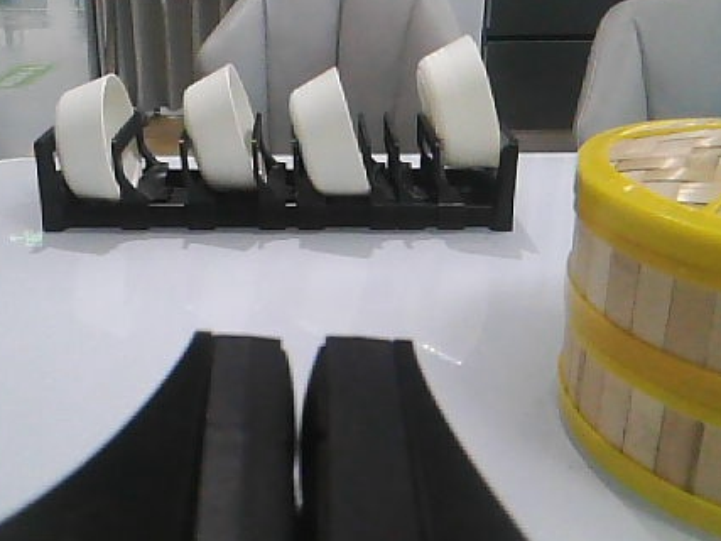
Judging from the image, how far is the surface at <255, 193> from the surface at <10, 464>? around 352 millimeters
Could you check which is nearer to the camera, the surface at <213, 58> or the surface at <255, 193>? the surface at <255, 193>
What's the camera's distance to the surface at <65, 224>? around 697 millimeters
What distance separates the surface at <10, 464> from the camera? around 416 millimeters
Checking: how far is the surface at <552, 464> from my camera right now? around 435 millimeters
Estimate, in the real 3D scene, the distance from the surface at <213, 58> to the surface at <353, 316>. around 1018 millimeters
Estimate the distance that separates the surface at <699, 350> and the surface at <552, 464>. around 103 millimeters
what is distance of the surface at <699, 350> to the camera around 368 millimeters
